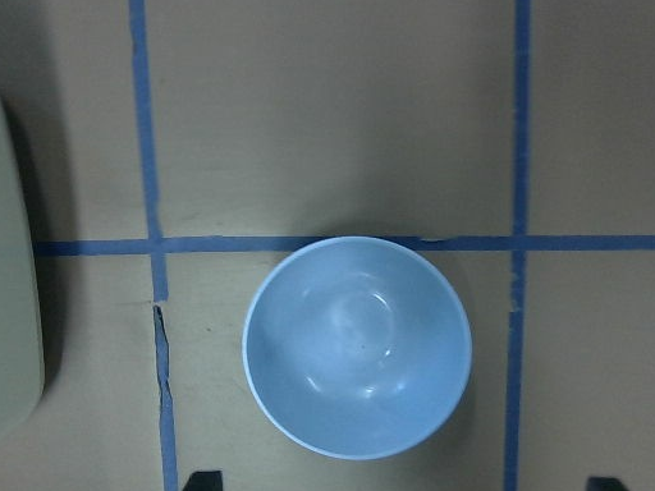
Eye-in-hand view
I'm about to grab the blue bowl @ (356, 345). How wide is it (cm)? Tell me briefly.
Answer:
13.6 cm, roughly.
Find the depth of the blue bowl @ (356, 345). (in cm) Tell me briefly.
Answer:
Roughly 40.6 cm.
